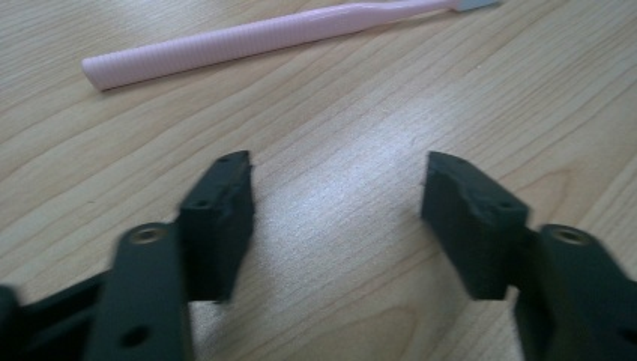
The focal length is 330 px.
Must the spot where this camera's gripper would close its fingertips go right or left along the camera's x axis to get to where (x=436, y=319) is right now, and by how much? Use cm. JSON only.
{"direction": "right", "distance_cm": 2.6}

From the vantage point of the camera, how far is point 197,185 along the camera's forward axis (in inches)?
3.05

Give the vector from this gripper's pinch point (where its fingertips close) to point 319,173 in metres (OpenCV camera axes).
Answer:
(-0.010, -0.004, 0.005)

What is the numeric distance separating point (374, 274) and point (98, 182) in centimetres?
9.9

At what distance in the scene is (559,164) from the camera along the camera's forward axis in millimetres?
123

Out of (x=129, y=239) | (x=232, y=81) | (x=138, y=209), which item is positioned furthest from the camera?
(x=232, y=81)

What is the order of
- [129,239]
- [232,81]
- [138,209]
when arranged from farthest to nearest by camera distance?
[232,81]
[138,209]
[129,239]

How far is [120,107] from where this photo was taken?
12.5 centimetres

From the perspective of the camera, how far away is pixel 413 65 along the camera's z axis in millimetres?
141

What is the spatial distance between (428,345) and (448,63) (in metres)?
0.112

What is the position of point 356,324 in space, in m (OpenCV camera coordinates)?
(0.011, 0.042, 0.096)

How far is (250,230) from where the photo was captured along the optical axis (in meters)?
0.104

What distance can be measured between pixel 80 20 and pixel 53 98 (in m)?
0.043

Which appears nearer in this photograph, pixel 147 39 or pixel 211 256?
pixel 211 256

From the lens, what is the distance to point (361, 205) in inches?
4.43

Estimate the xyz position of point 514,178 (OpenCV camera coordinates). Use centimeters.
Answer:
(7.2, -0.1, 12.0)

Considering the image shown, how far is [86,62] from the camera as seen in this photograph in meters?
0.119

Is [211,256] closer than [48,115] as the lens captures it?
Yes

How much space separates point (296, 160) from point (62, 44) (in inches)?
4.51

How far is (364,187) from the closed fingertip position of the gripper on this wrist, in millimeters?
7

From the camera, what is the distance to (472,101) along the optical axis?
0.439ft

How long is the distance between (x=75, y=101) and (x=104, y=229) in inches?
2.22

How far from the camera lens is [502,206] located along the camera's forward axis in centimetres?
7.2

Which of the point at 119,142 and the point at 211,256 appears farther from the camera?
the point at 119,142

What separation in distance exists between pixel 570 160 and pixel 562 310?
0.094m

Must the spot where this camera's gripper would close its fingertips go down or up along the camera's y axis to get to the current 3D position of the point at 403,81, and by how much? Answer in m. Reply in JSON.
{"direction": "up", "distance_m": 0.043}

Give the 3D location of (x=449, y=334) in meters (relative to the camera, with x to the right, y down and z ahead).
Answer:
(0.039, 0.046, 0.096)
